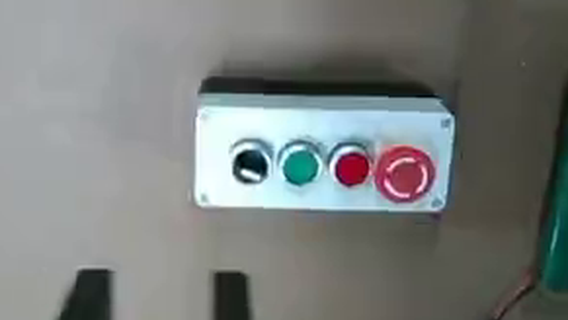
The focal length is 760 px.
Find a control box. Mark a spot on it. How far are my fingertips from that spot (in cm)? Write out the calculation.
Where the fingertips would meet: at (164, 311), depth: about 15.6 cm
Control box: at (324, 153), depth: about 50.0 cm
Ahead = object depth - fingertip depth = 50.0 - 15.6 = 34.4 cm
Right of the fingertips: about 8.8 cm
Down from the fingertips: about 0.7 cm
Straight-line distance = sqrt(ahead^2 + right^2 + down^2) = sqrt(34.4^2 + 8.8^2 + 0.7^2) = 35.5 cm
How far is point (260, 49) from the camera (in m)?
0.554
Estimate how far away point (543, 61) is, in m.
0.551
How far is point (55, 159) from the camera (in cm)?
58.1
